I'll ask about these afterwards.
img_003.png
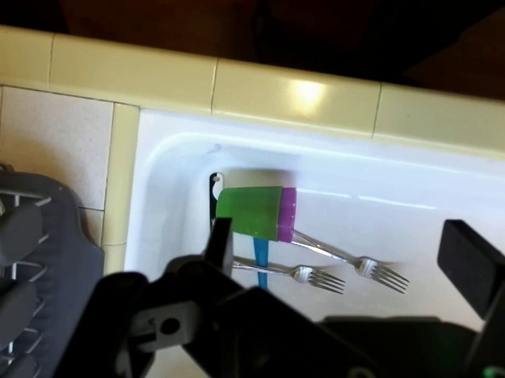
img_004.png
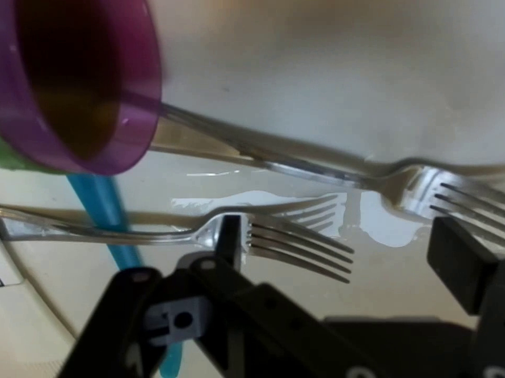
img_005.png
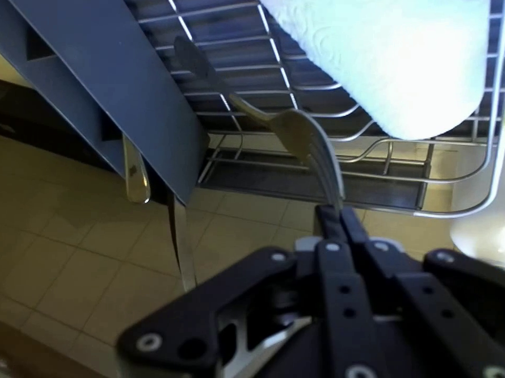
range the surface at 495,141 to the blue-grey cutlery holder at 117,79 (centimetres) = 32.3
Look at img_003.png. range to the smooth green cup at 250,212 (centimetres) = 49.9
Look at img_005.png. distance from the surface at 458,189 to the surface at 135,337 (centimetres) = 32.0
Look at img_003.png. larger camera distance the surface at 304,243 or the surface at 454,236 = surface at 304,243
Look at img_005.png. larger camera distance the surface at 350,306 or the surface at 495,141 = surface at 495,141
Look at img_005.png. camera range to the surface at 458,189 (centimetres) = 33.1
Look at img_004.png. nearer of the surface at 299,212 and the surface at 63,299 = surface at 299,212
